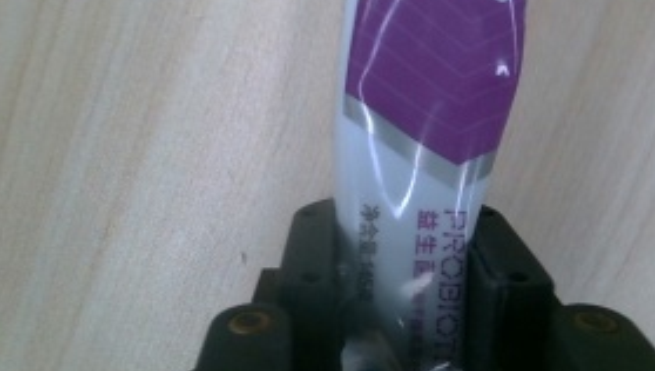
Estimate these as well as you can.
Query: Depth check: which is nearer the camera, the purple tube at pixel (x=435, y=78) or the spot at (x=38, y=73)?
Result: the purple tube at pixel (x=435, y=78)
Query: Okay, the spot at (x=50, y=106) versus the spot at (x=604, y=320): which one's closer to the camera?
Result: the spot at (x=604, y=320)
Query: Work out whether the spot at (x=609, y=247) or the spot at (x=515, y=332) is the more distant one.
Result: the spot at (x=609, y=247)
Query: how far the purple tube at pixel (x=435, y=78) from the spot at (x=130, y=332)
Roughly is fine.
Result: 92 mm
